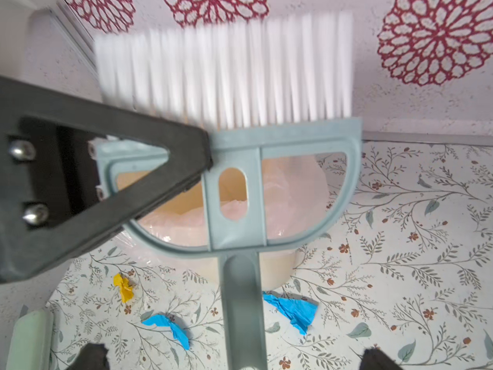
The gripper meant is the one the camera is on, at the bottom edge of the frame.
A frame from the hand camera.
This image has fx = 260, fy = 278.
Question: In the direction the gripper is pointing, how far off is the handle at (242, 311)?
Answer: ~2.6 centimeters

